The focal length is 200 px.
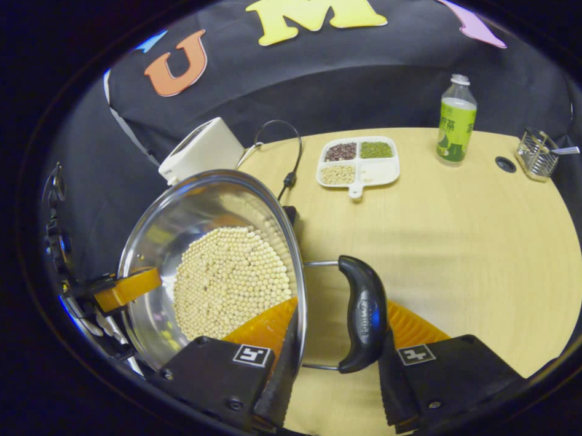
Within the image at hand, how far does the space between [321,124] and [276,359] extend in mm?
636

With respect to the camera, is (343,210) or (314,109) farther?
(314,109)

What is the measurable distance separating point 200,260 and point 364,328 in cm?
21.8

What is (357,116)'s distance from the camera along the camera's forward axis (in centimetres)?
49.7

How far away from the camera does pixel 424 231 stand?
185mm

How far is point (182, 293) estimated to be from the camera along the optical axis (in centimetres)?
21.8

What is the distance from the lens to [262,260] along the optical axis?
0.658 ft

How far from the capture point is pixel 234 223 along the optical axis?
234 millimetres

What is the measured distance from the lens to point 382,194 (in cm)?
23.8

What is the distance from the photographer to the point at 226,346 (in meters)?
0.068

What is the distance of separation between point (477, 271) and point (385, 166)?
0.658 ft

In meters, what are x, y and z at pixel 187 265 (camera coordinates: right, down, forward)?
(-0.145, 0.070, 0.238)

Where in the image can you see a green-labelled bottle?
(456, 120)

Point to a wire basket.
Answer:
(537, 155)

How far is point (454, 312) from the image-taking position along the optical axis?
0.119m

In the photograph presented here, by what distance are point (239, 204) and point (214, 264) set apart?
0.296 ft

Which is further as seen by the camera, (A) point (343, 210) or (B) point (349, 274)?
(A) point (343, 210)

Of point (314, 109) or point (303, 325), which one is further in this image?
point (314, 109)

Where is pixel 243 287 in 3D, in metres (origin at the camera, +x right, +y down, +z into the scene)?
(-0.053, 0.081, 0.193)
